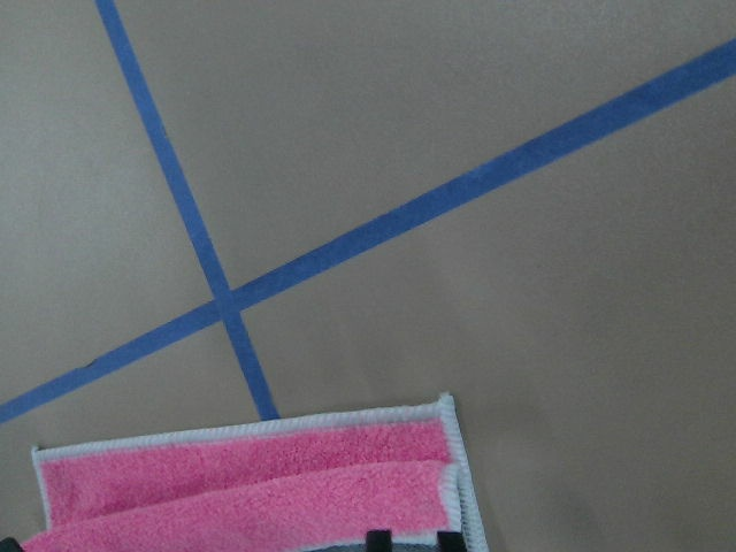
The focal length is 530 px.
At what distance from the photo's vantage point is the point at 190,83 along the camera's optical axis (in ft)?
0.79

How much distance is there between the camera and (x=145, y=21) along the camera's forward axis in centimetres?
24.7

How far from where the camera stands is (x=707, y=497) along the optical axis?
17.4 cm

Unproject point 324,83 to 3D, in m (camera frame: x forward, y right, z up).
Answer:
(0.215, -0.018, 0.077)

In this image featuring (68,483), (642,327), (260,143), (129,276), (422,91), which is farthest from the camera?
(68,483)

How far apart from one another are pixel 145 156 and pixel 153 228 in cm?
3.4

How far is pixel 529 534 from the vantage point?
19.7cm

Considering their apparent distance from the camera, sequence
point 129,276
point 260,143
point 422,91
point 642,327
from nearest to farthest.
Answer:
point 642,327 → point 422,91 → point 260,143 → point 129,276

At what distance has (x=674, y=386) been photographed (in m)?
0.18

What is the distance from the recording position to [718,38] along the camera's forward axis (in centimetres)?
16.4

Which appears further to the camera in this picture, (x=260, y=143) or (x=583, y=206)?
(x=260, y=143)

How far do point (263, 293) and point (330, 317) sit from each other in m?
0.03

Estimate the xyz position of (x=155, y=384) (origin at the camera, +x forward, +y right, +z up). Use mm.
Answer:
(261, -105, -54)

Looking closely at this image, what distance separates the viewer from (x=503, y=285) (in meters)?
0.19

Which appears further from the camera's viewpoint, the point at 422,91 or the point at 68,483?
the point at 68,483

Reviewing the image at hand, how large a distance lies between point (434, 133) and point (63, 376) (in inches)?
9.21

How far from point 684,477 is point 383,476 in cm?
10.7

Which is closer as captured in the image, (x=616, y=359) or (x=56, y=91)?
(x=616, y=359)

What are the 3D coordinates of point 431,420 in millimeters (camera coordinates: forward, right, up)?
(208, 25, -57)

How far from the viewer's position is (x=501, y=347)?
19.6 centimetres

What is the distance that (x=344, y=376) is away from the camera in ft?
0.73

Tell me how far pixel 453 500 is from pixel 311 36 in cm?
19.1

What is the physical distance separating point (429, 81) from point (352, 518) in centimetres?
17.6
